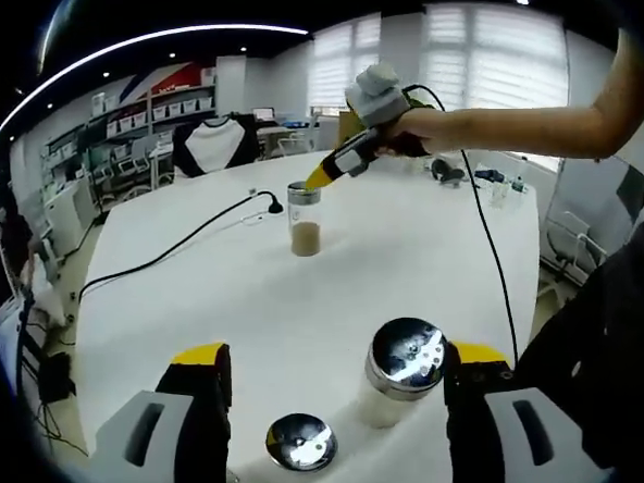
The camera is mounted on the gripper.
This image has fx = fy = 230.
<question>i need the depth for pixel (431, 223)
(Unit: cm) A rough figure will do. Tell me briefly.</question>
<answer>It's about 53 cm away.</answer>
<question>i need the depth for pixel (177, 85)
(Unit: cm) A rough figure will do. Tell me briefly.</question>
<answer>It's about 305 cm away.</answer>
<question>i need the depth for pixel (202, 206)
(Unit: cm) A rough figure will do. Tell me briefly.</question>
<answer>It's about 60 cm away.</answer>
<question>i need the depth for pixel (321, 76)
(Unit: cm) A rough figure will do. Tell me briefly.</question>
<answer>It's about 317 cm away.</answer>
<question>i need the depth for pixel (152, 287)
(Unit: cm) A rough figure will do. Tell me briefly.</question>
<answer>It's about 32 cm away.</answer>
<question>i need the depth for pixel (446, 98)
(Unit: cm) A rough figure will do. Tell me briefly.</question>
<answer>It's about 185 cm away.</answer>
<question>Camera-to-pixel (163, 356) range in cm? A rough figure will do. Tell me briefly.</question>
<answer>Its depth is about 21 cm.</answer>
